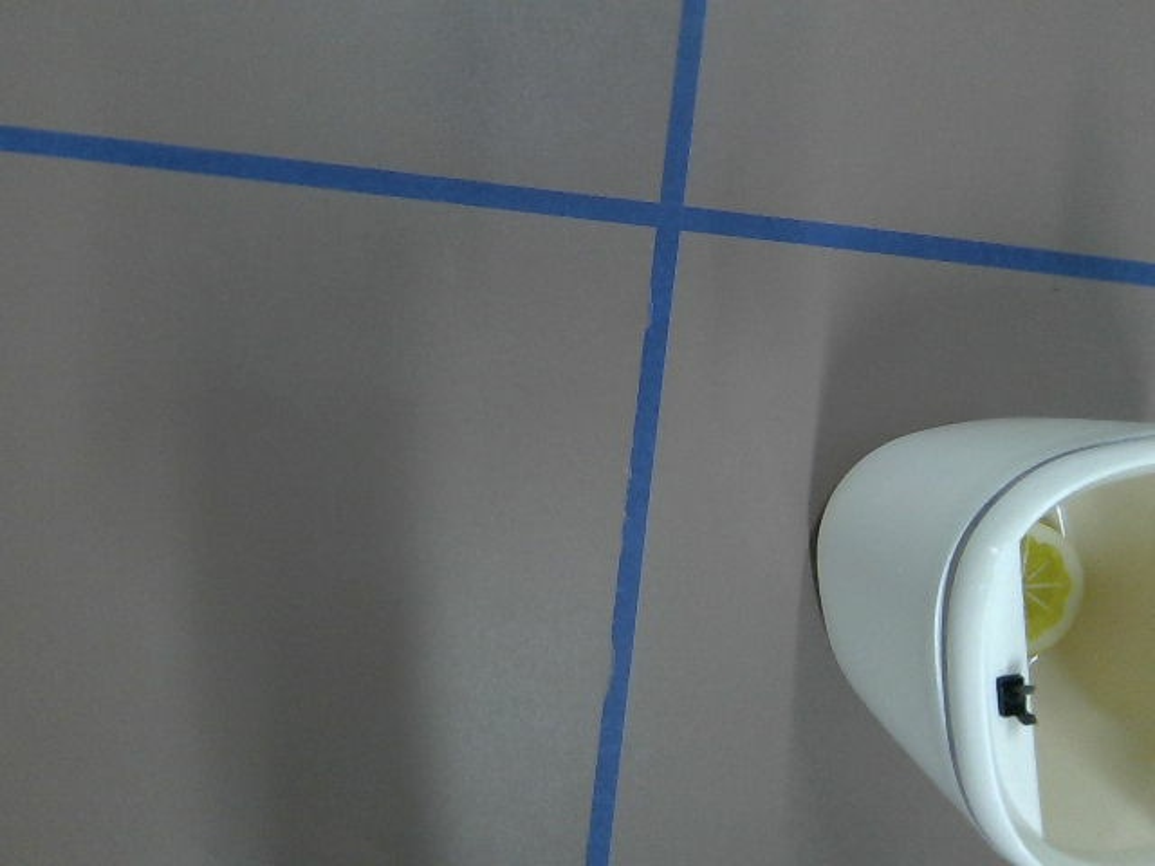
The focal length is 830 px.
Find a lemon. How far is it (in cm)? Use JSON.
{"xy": [1053, 569], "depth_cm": 34.7}
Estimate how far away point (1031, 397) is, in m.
0.366
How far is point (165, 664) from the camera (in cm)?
34.9
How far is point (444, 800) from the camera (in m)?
0.361
